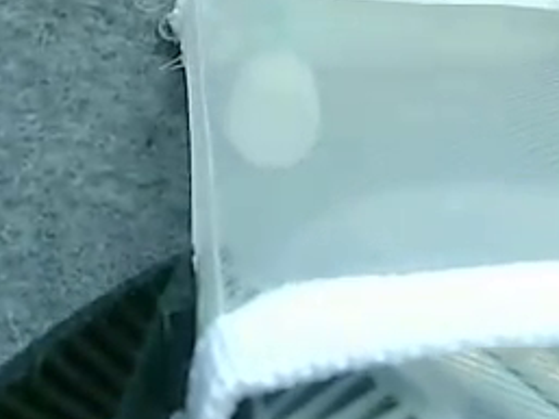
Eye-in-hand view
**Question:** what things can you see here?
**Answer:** a sheer pale fabric with a thick white edge, a grey fuzzy surface and some dark ribbed parts

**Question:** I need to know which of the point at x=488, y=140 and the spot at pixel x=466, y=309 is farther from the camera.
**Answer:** the point at x=488, y=140

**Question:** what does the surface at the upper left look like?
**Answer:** it's a mottled grey with a fuzzy, felt-like look.

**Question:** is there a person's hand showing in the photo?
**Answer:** no, there isn't

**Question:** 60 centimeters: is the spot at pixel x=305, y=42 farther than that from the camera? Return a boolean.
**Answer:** false

